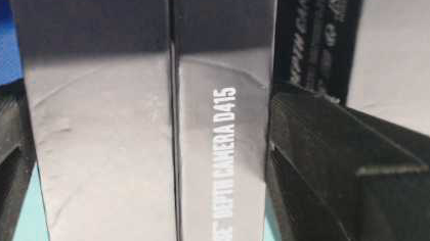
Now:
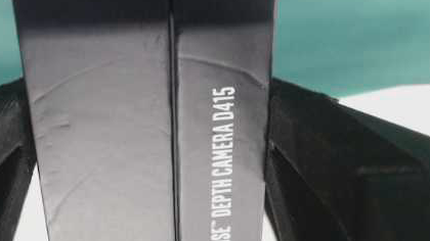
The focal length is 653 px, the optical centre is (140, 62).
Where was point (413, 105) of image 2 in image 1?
out of view
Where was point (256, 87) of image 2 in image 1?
moved
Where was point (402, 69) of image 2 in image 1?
out of view
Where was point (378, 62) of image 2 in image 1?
out of view
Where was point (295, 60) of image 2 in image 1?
out of view
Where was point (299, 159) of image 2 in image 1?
on the gripper
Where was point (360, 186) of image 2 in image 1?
on the gripper
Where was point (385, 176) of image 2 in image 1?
on the gripper
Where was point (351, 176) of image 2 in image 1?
on the gripper
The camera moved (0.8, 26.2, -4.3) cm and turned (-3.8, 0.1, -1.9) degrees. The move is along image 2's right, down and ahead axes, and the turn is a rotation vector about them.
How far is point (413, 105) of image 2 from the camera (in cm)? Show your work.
Match in image 1: out of view, so can't triangulate
Estimated depth ≈ 53.7 cm
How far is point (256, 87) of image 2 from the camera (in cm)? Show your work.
Match in image 1: it moved, so can't triangulate
Estimated depth ≈ 13.4 cm
